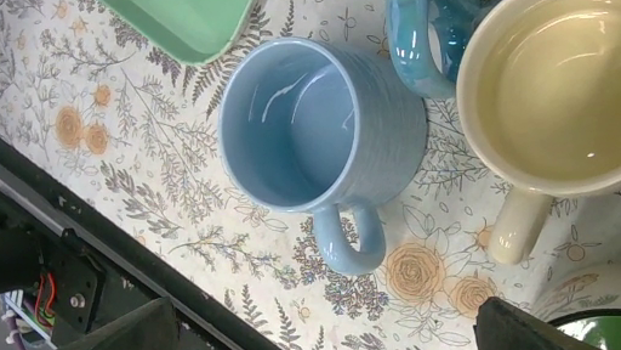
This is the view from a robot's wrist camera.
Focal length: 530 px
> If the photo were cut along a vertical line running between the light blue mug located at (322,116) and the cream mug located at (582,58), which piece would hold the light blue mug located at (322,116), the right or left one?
Left
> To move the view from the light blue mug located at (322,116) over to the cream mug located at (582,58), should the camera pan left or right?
Right
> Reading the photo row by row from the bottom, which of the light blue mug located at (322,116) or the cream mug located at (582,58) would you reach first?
The light blue mug
